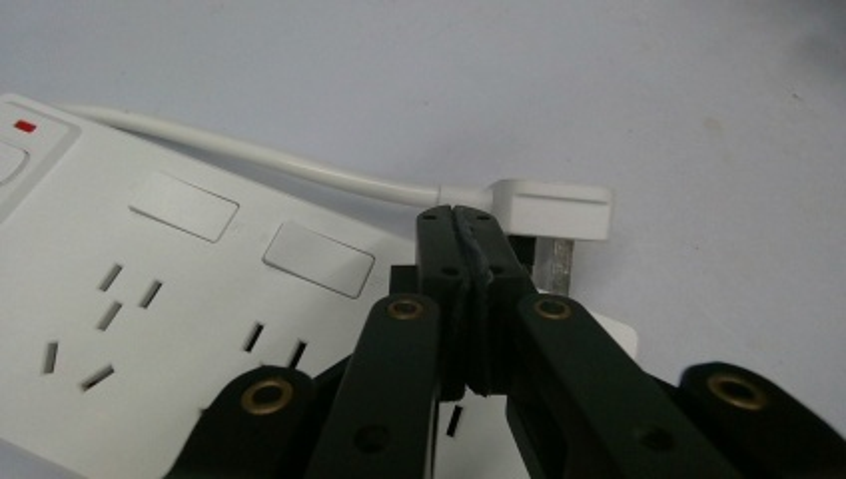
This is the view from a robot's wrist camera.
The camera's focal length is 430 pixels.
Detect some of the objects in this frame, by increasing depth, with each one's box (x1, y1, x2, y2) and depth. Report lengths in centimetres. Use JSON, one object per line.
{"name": "white power strip", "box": [0, 96, 527, 477], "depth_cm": 11.8}
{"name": "white plug", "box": [439, 180, 613, 295], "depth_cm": 12.4}

